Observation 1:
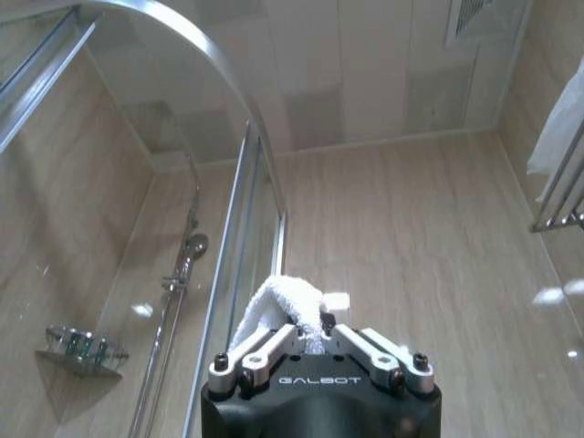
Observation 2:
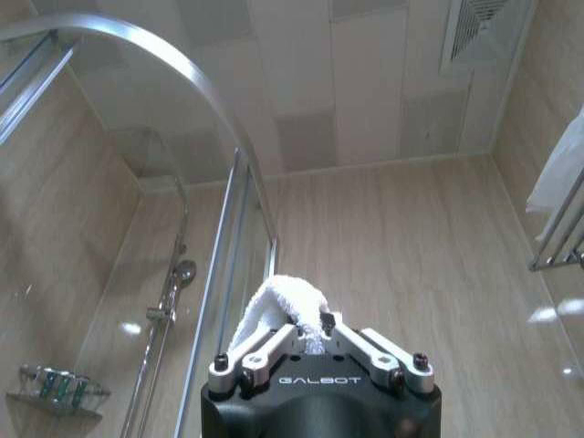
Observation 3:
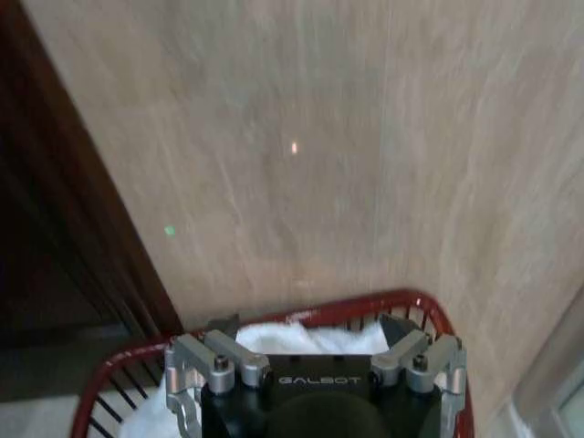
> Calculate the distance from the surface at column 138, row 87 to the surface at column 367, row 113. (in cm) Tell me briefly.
Roughly 19.1 centimeters in a straight line.
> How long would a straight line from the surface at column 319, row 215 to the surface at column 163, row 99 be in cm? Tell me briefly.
Around 16.7 centimeters.
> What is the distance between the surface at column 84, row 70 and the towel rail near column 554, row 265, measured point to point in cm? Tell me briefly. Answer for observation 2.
It comes to 190.6 centimeters.
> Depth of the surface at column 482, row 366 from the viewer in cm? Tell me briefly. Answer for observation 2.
104.8 centimeters from the camera.
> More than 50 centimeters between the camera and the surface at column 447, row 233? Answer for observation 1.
Yes
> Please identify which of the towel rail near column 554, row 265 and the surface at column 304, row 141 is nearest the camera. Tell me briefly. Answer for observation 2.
Should be the towel rail near column 554, row 265.
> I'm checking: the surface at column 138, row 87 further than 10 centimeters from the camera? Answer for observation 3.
Yes
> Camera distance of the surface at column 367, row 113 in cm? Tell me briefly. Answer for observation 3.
25.6 centimeters from the camera.
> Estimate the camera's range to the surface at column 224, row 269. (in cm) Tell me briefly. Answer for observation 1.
Approximately 87.1 centimeters.
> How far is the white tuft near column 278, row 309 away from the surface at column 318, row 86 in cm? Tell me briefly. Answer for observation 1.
That's roughly 137.7 centimeters.
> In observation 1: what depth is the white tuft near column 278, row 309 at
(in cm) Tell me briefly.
22.1 centimeters.
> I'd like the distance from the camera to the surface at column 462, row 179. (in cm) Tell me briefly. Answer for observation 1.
Roughly 142.0 centimeters from the viewpoint.
